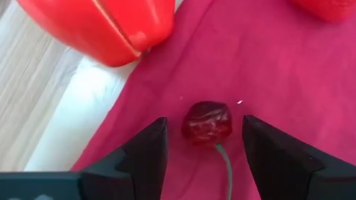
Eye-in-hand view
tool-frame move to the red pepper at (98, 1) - Left 0.04 m, up 0.06 m, back 0.02 m
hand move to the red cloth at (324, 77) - Right 0.07 m, up 0.02 m, forward 0.02 m
